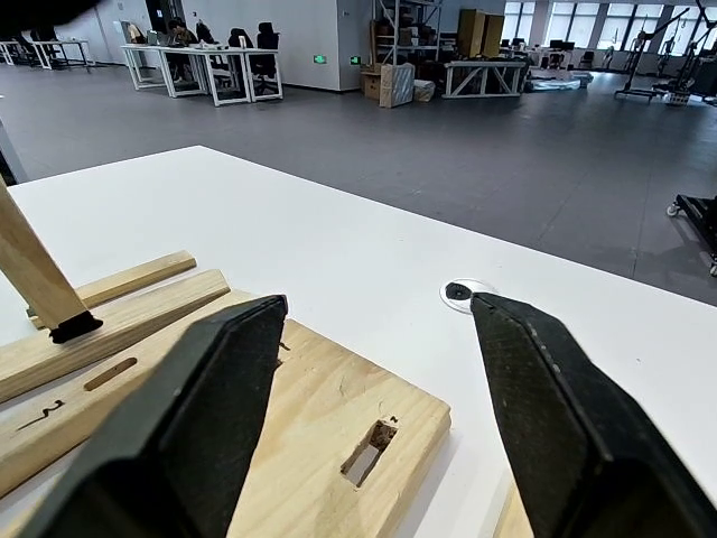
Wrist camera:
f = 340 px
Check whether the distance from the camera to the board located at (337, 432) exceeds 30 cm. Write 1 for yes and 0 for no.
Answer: 0
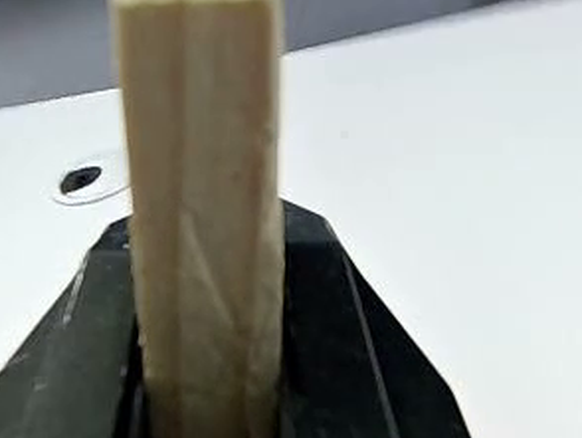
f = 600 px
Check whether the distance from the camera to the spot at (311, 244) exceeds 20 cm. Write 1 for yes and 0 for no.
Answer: 0
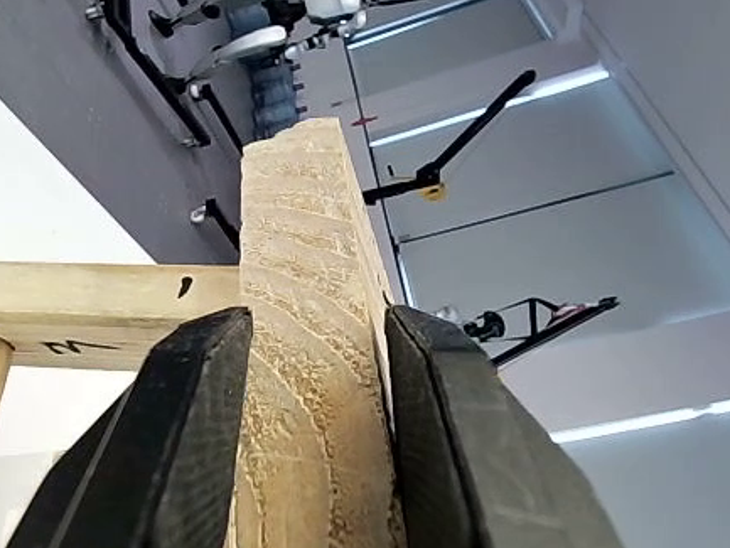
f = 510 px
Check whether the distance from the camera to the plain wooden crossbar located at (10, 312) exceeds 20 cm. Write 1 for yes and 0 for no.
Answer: 0
